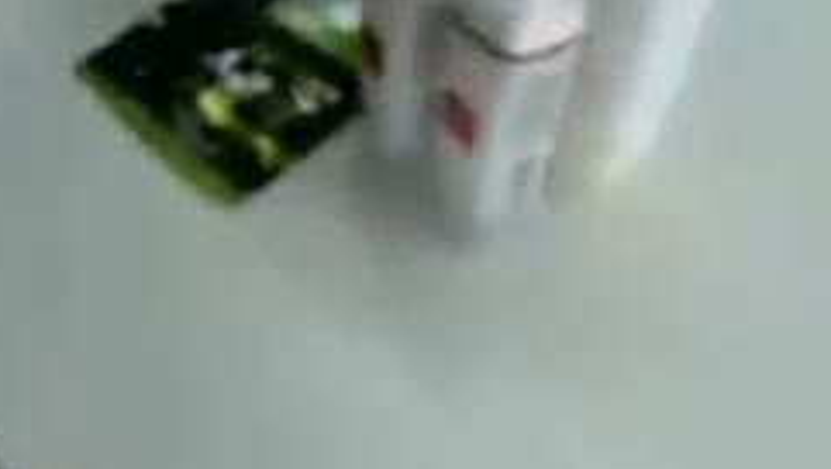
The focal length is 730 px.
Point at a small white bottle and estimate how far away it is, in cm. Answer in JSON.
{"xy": [522, 18], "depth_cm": 17.5}
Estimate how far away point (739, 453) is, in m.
0.20
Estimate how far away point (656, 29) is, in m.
0.20
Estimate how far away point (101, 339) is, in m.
0.20
